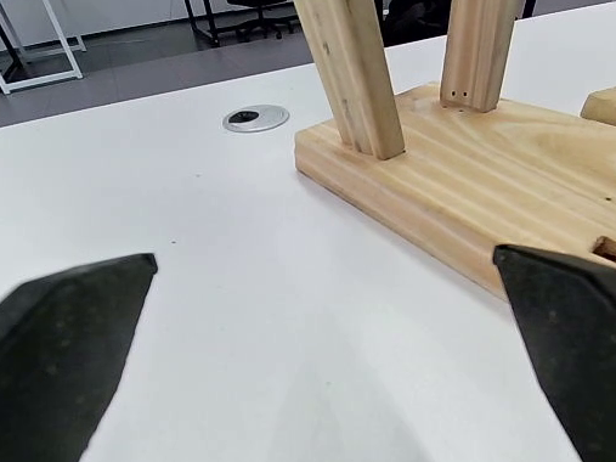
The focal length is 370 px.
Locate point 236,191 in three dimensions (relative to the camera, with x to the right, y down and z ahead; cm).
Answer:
(-5.3, -2.9, 27.4)

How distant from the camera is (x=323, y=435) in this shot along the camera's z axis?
0.433ft

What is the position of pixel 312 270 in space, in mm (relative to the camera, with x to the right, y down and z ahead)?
(3, 22, 202)

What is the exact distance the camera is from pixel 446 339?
0.16m

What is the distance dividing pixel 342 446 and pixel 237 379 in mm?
50

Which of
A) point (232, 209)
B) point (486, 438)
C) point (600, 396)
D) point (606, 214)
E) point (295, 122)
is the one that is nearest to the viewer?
point (600, 396)

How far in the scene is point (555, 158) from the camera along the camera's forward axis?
0.713 feet

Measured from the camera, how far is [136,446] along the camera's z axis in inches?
5.27

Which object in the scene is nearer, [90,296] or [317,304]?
[90,296]

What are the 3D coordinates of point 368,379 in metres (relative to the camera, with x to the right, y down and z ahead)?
(0.025, 0.061, 0.148)

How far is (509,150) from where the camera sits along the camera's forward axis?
0.23 meters

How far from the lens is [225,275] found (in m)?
0.20

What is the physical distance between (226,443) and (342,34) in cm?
19.6

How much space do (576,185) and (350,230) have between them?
120 millimetres

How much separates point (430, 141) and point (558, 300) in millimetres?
190

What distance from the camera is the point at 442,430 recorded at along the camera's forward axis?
13.1 cm

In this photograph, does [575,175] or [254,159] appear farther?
[254,159]

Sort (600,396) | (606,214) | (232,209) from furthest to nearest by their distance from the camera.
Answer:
(232,209)
(606,214)
(600,396)

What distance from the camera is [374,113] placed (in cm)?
21.6

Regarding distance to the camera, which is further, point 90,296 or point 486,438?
point 486,438

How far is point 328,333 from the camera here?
0.17 m

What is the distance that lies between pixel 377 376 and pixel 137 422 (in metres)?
0.10

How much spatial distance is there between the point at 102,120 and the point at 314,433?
1.273ft
